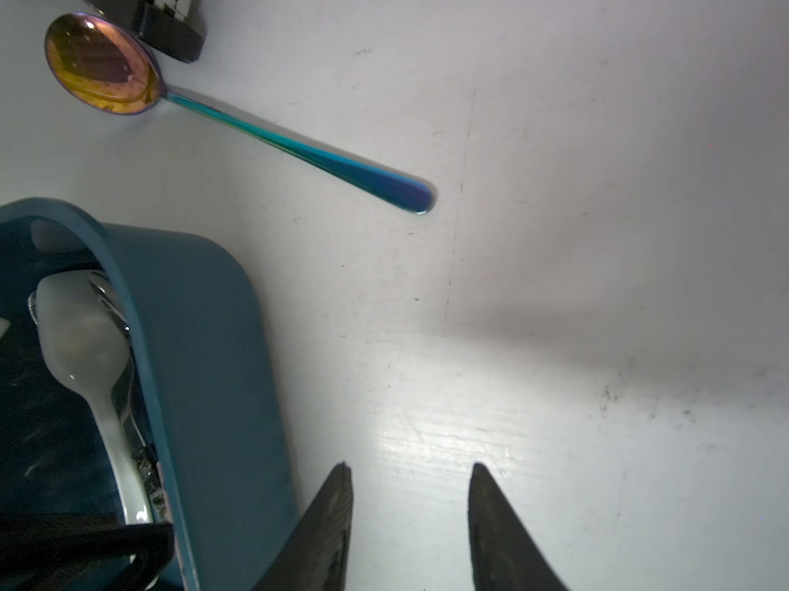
If you cut the photo in half but wanted to keep the iridescent spoon seen at <105, 68>, which half would you keep, right or left? -> Left.
To bring the white spoon seen at <86, 349> within the gripper's grasp, should the gripper travel toward the camera image's left side? -> Yes.
